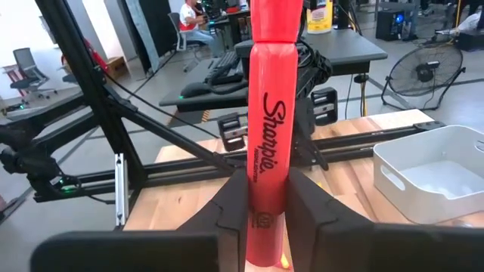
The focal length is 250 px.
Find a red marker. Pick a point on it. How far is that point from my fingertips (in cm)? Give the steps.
Where the fingertips would meet: pixel (263, 179), depth ≈ 10.9 cm
Red marker: pixel (274, 14), depth ≈ 7.7 cm
Ahead = object depth - fingertip depth = 7.7 - 10.9 = -3.2 cm
Right of the fingertips ≈ 0.1 cm
Down from the fingertips ≈ -5.7 cm
Straight-line distance = √(ahead² + right² + down²) = √((-3.2)² + 0.1² + (-5.7)²) = 6.5 cm
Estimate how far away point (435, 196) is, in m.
0.353
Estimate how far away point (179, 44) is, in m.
5.201
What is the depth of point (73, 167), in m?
2.404
